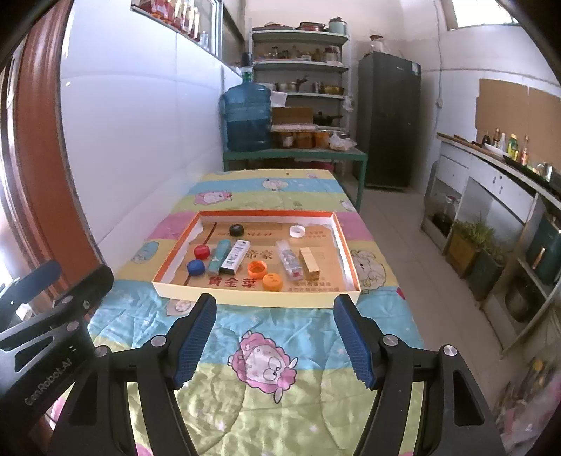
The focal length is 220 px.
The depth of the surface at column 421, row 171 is 1888 mm.
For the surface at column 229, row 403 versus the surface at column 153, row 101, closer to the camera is the surface at column 229, row 403.
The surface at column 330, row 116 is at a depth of 2047 mm.
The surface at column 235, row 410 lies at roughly 171 mm from the camera.
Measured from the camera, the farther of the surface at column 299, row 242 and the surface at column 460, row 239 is the surface at column 460, row 239.
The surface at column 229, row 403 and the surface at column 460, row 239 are 1402 mm apart.
